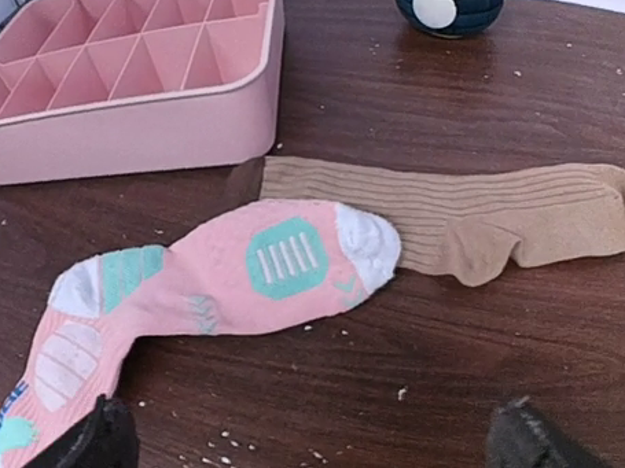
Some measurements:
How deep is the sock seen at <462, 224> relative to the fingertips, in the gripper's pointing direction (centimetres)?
18.9 centimetres
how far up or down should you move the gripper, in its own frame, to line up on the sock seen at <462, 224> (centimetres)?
down by 5.4 centimetres
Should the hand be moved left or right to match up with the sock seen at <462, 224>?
right
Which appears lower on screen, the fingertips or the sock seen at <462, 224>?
the fingertips
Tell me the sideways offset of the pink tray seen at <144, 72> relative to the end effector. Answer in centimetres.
left by 14.0 centimetres
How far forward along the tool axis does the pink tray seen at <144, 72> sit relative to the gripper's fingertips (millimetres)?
328 millimetres
